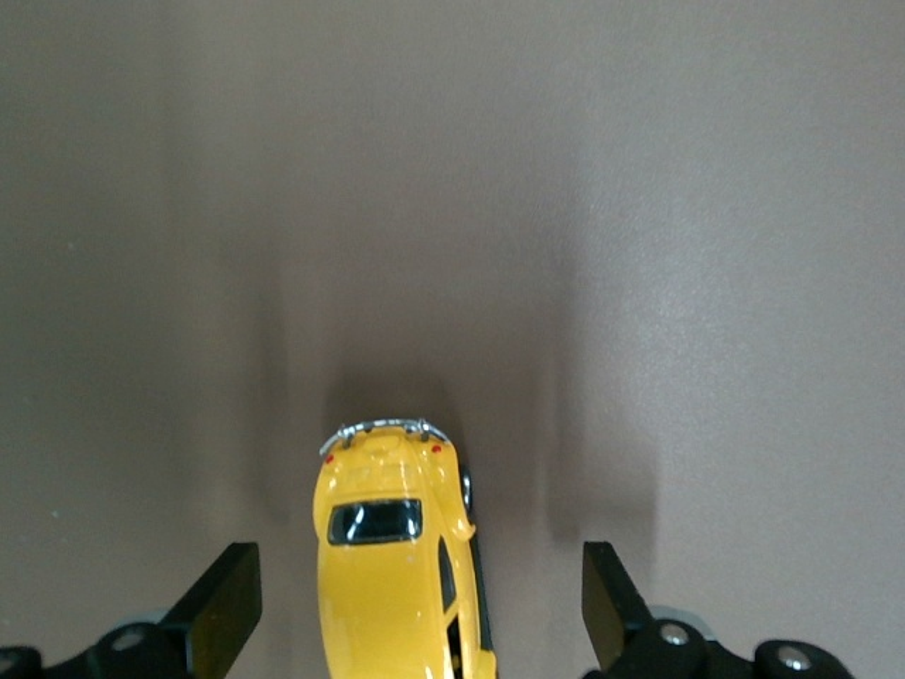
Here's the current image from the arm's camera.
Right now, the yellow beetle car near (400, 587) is 2.1 cm from the gripper tips.
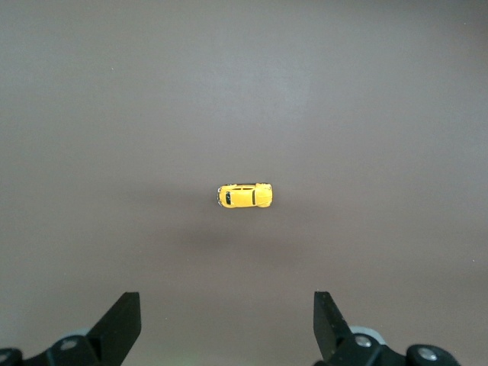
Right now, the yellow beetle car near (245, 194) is 41.1 cm from the gripper tips.
